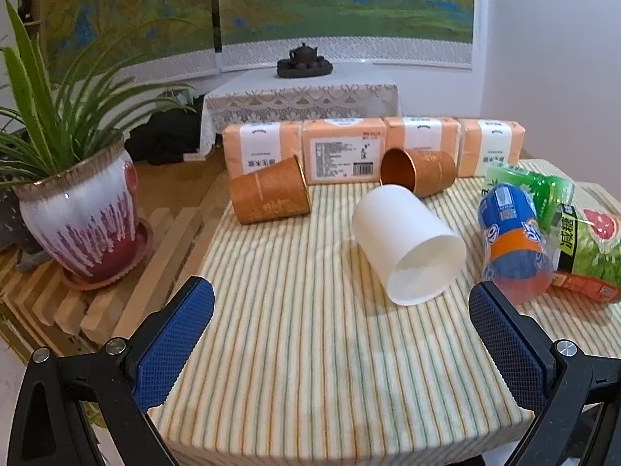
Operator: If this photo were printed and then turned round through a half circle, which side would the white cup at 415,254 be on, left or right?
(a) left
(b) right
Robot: a
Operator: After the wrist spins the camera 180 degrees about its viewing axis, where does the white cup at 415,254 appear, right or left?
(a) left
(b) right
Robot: a
